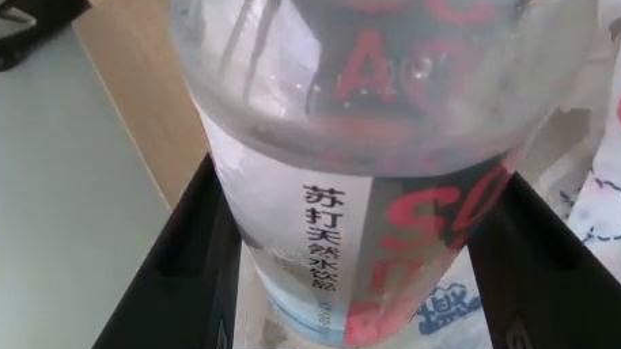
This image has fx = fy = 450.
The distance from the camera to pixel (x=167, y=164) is 39 centimeters.
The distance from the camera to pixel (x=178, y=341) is 7 centimeters.
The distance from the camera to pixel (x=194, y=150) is 39 centimeters.
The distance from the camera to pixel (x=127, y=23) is 50 centimeters.
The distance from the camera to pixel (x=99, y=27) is 51 centimeters.
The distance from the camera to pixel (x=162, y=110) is 43 centimeters.
